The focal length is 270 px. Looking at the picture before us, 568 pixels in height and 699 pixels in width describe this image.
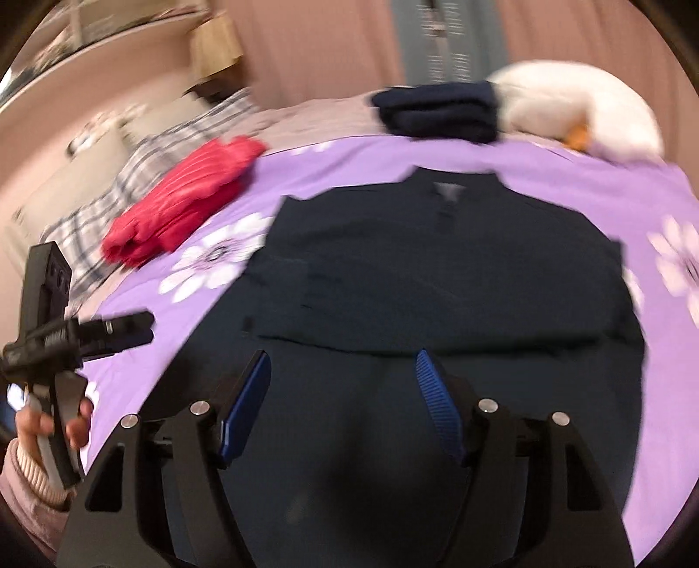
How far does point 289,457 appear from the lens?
0.19 metres

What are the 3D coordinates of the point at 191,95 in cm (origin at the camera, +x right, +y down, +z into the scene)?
(-84.3, -102.2, 100.8)

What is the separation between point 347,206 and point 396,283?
0.738 ft

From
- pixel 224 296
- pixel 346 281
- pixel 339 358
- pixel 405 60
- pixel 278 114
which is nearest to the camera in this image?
pixel 339 358

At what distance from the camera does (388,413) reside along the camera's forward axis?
0.660 ft

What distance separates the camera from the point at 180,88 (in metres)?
1.05

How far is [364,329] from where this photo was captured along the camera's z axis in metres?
0.26

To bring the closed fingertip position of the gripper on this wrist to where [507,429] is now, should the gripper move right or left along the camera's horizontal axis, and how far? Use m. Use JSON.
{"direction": "right", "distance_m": 0.045}

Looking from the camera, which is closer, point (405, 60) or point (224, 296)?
point (224, 296)

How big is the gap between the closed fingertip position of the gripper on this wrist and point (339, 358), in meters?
0.13

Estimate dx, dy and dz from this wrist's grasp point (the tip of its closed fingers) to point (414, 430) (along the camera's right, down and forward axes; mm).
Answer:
(52, 78, 55)

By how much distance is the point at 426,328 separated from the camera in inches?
9.31

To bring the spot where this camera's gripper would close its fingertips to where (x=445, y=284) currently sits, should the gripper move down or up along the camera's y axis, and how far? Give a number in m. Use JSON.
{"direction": "up", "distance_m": 0.036}

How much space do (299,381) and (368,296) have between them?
11.0 centimetres

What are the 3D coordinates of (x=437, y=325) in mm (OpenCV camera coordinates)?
(84, 38, 234)

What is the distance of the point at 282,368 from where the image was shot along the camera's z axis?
26.1cm

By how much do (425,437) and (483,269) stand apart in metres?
0.20

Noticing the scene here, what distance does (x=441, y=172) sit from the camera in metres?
0.46

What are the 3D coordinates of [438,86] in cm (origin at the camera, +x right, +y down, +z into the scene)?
(19.6, -42.0, 43.5)

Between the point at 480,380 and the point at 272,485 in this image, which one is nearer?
the point at 272,485

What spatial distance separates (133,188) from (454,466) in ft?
3.56

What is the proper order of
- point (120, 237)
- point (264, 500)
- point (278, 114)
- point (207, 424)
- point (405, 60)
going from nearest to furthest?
point (207, 424) → point (264, 500) → point (120, 237) → point (405, 60) → point (278, 114)

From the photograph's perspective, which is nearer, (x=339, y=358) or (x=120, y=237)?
(x=339, y=358)

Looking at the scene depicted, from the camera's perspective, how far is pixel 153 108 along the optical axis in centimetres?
93.3

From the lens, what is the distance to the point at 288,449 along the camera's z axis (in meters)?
0.19

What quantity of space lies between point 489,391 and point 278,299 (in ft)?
0.81

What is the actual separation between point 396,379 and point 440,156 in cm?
44.3
